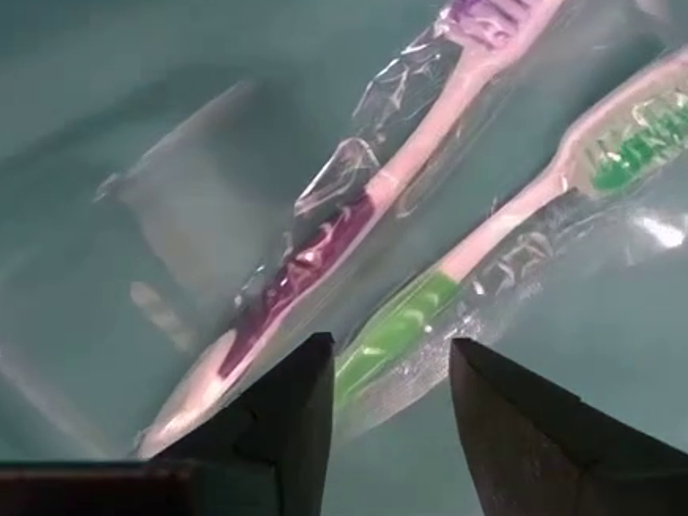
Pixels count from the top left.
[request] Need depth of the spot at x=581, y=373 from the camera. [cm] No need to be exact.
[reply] Approx. 13 cm.
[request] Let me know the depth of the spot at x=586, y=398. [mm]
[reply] Approx. 136 mm.
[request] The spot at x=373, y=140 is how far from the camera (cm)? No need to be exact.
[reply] Approx. 11 cm.
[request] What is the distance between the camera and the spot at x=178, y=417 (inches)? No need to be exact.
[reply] Approx. 6 in.
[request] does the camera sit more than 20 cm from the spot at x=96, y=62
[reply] No.
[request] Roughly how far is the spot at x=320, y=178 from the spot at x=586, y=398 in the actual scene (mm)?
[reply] Approx. 93 mm.
